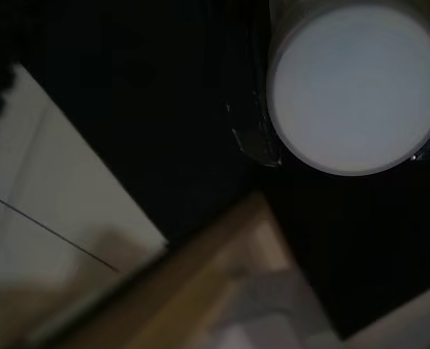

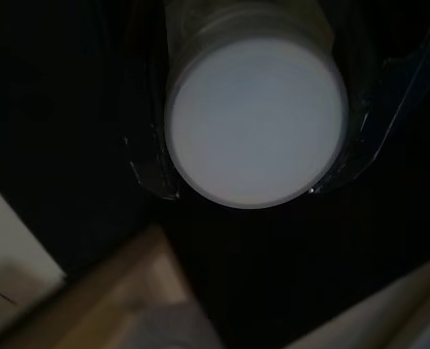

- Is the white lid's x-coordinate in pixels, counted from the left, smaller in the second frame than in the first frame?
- yes
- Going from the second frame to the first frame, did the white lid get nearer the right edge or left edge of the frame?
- right edge
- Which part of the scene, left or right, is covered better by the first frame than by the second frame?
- left
